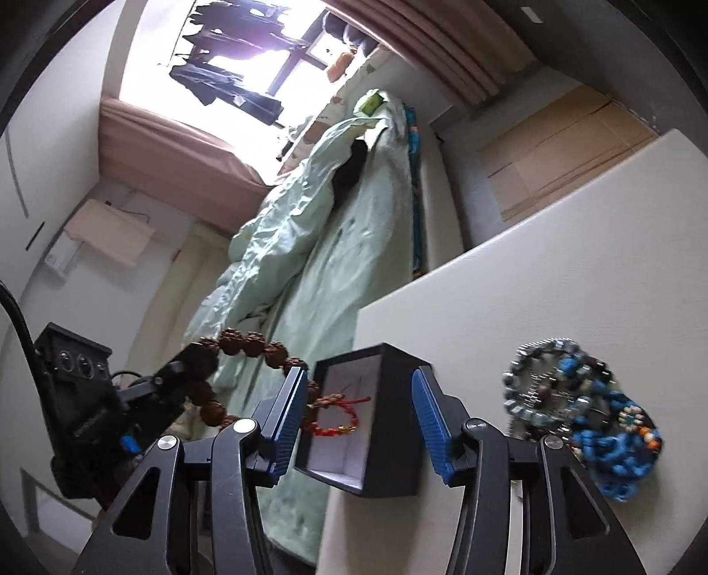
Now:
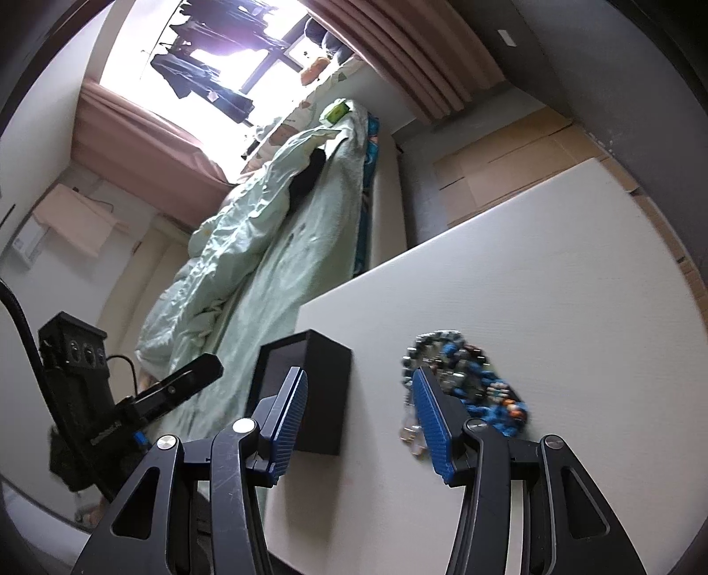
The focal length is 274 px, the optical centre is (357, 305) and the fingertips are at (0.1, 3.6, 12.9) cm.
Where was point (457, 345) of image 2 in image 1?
[578, 360]
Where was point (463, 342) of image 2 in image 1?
[586, 356]
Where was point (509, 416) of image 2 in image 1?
[645, 449]
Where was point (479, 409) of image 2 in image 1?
[606, 440]
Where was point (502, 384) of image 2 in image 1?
[636, 407]
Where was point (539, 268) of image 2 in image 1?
[652, 257]
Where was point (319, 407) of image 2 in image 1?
[392, 438]
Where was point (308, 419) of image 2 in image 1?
[376, 451]
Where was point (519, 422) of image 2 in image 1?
[655, 455]
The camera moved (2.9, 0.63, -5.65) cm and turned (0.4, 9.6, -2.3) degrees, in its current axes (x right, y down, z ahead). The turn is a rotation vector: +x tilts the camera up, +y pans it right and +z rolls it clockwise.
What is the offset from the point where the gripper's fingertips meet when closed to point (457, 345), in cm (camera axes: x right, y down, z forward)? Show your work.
In image 1: (578, 360)
Lens distortion: too large to triangulate
Depth: about 18.8 cm
Right of the camera: about 7.2 cm
Down from the camera: about 2.9 cm
Offset = (right, down, depth) - fingertips = (7.2, 2.9, 18.8) - (0.1, 3.6, 12.9) = (7.1, -0.7, 5.9) cm
Would the fingertips close on that exact spot? no
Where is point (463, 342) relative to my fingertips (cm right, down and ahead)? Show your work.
In image 1: (586, 356)
Lens distortion: too large to triangulate
Depth: about 18.8 cm
Right of the camera: about 7.8 cm
Down from the camera: about 2.7 cm
Offset = (right, down, depth) - fingertips = (7.8, 2.7, 18.8) - (0.1, 3.6, 12.9) = (7.7, -0.9, 5.9) cm
Would the fingertips close on that exact spot? no
